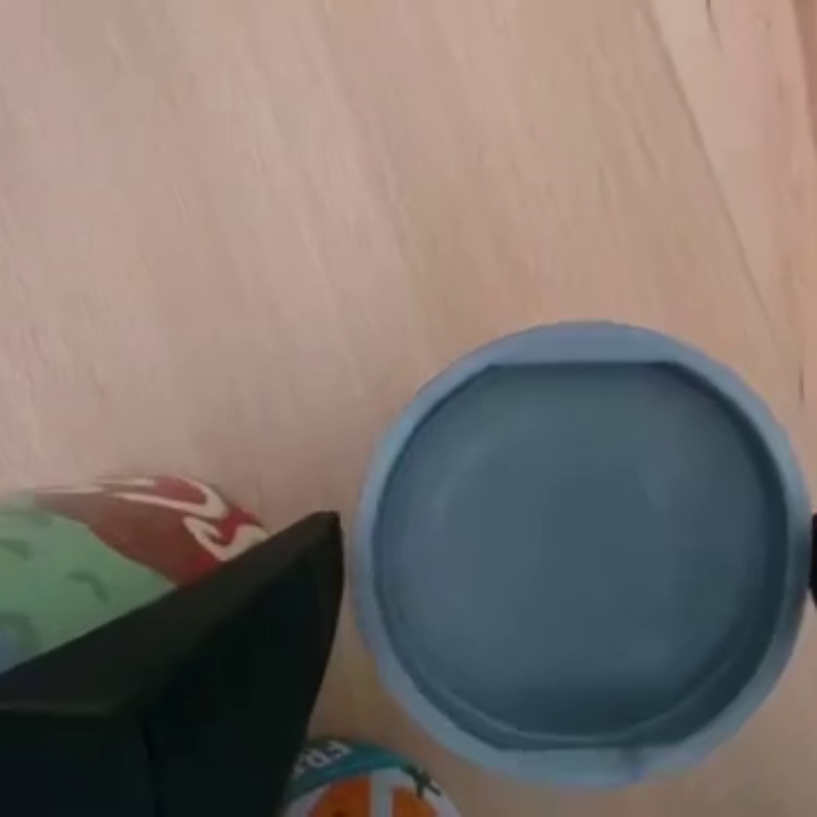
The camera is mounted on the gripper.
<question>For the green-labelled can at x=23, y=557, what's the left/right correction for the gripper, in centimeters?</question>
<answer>7.1 cm to the left, approximately.</answer>
